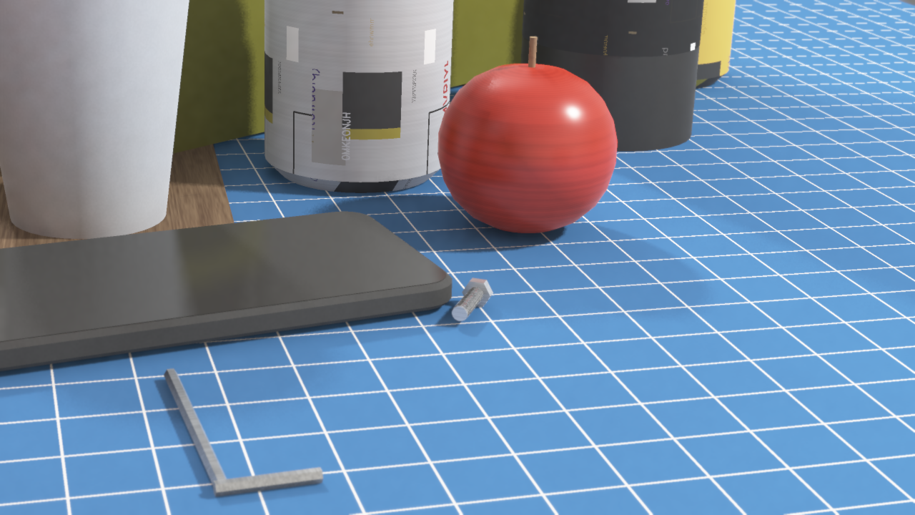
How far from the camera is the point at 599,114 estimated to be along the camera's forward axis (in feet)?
1.72

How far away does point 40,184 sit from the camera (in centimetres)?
50.6

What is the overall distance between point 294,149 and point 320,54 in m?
0.04

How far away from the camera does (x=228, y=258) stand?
47.7 centimetres

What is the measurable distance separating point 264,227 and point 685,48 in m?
0.23

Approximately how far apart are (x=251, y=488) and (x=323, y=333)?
9.8 cm

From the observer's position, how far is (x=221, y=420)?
39.3 cm

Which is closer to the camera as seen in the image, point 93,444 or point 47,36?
point 93,444

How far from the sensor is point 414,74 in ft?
1.86

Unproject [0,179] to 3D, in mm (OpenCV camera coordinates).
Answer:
(-168, -29, 573)

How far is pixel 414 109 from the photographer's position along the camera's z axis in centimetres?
57.0

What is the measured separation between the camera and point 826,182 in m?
0.62

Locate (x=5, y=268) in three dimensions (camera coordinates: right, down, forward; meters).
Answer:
(-0.133, 0.003, 0.461)

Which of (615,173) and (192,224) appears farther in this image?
(615,173)

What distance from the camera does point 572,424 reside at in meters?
0.40

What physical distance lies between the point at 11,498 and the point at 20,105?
18.2 centimetres

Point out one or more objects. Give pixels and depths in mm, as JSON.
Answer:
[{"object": "bolt", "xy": [472, 298], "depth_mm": 464}]

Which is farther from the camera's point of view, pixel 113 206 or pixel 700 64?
pixel 700 64
